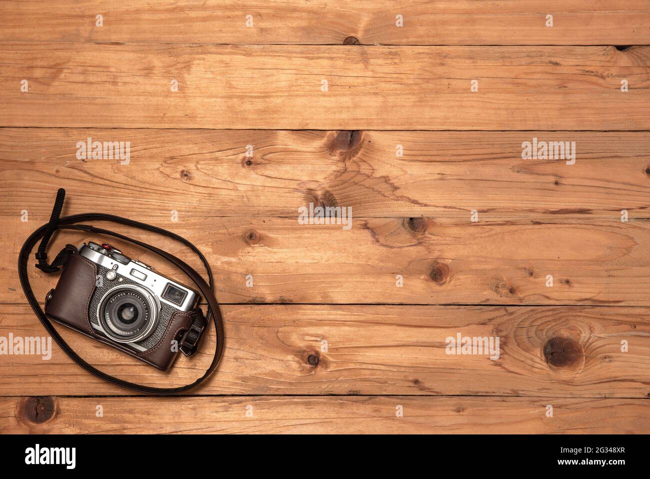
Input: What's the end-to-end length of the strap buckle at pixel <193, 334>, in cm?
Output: Around 4.2cm long.
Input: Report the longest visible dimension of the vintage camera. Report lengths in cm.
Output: Roughly 13.5cm at its longest.
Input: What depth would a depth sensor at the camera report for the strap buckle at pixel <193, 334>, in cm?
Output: The strap buckle at pixel <193, 334> sits about 59.5cm away.
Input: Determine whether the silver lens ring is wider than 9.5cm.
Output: Nope.
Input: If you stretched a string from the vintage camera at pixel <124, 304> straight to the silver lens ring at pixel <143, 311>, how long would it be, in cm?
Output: My estimate is 1.8cm.
